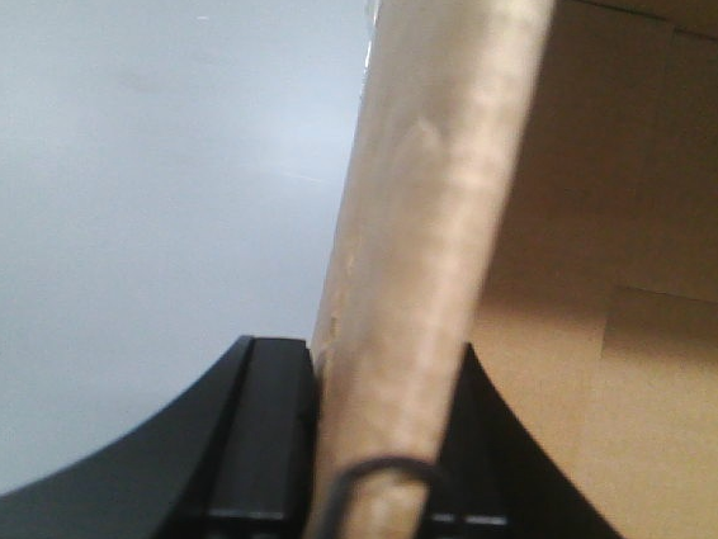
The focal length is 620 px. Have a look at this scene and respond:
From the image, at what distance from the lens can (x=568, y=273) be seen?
1.064ft

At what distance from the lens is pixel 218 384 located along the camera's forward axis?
0.10 m

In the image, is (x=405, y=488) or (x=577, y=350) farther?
(x=577, y=350)

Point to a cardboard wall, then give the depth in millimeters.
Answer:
[577,165], 323 millimeters

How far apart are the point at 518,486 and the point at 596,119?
0.28 meters

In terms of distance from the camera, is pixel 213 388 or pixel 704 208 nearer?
pixel 213 388

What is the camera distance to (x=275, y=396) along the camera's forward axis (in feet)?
0.32

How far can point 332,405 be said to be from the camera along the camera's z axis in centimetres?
8.6

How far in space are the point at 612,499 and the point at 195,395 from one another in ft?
1.00

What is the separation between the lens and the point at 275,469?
0.264 feet

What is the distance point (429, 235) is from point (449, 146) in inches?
0.41

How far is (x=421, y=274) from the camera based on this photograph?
7.1 centimetres

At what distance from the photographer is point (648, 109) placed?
32.4cm

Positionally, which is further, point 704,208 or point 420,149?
point 704,208

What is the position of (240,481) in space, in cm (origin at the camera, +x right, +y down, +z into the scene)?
(-1.5, 2.6, 7.8)

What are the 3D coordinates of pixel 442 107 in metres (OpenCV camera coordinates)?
(0.010, -0.019, 0.074)

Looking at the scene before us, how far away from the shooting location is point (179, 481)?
0.229 ft

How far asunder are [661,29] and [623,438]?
8.29 inches
